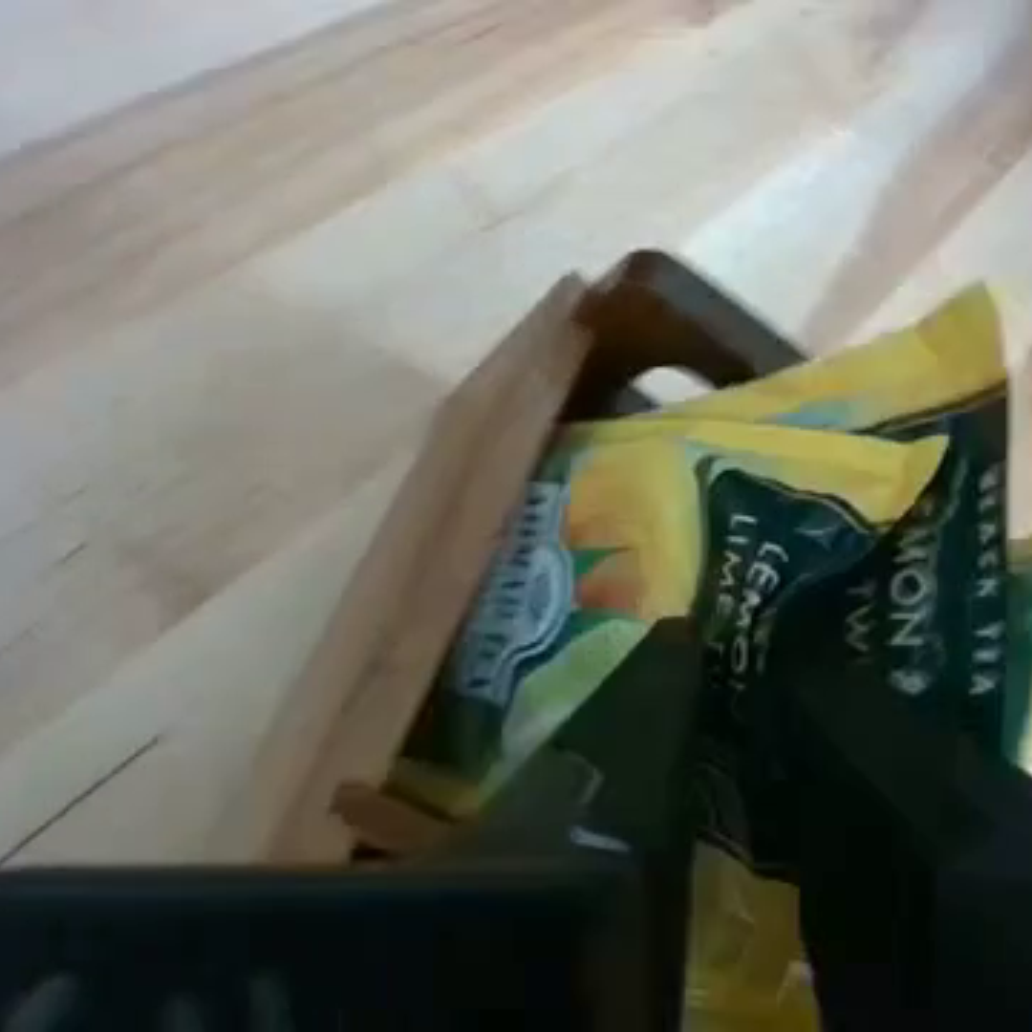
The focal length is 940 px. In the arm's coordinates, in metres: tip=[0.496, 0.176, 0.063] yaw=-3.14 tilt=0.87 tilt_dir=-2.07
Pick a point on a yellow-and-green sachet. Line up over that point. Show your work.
Yellow-and-green sachet: at (752, 531)
Going straight down, the gripper lands at: (514, 743)
Gap right in the picture ≈ -0.004 m
Gap up in the picture ≈ 0.015 m
Picture right, in the arm's axes = (cos(yaw), sin(yaw)) = (cos(-3.14), sin(-3.14)) = (-1.000, -0.002)
Picture up, in the arm's axes = (-sin(yaw), cos(yaw)) = (0.002, -1.000)
Move = gap right × picture right + gap up × picture up = -0.004 × (-1.000, -0.002) + 0.015 × (0.002, -1.000) = (0.004, -0.015) m
New position = tip + move = (0.496, 0.176) + (0.004, -0.015) = (0.500, 0.161) m
Length of the move = √(0.004² + (-0.015)²) = 0.016 m
Already lined up (within 0.02 m)? 0.016 < 0.02, so yes
